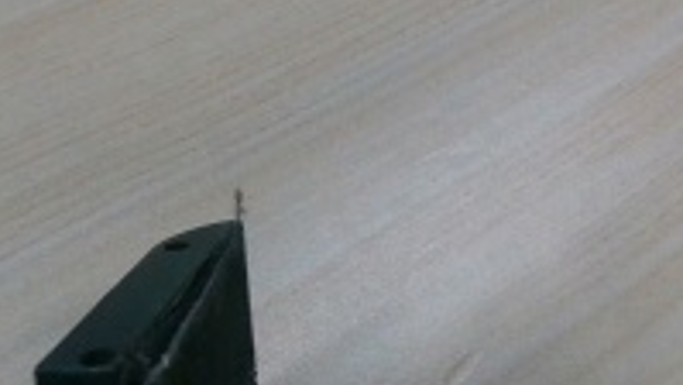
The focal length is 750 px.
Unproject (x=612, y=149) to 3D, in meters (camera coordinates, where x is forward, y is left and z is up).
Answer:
(0.147, -0.056, 0.009)

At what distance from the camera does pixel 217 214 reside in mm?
139

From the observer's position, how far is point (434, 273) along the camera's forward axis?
133mm

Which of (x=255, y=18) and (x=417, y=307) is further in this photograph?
(x=255, y=18)

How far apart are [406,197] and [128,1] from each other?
0.242 feet

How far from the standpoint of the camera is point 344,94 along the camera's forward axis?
6.03 inches

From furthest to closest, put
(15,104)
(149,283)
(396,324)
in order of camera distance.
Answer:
(15,104) → (396,324) → (149,283)

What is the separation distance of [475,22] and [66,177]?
0.09 meters

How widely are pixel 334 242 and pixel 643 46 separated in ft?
0.28

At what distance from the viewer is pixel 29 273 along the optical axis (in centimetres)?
13.4

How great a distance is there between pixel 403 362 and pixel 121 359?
0.222 feet

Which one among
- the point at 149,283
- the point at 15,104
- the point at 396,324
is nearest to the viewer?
the point at 149,283

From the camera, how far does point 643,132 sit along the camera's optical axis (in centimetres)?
14.9

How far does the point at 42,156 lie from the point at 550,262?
9.6 centimetres

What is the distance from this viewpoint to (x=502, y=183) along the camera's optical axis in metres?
0.14

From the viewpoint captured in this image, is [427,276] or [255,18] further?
[255,18]

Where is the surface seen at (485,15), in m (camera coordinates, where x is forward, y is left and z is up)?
(0.165, -0.032, 0.039)

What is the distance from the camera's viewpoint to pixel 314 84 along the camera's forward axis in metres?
0.15

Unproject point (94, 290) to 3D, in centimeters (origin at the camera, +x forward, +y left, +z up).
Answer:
(13.2, 4.1, -1.7)

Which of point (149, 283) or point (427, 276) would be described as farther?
point (427, 276)

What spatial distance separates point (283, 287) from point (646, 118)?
8.3 cm

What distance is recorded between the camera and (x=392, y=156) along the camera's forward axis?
0.478ft

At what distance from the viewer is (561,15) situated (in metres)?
0.17
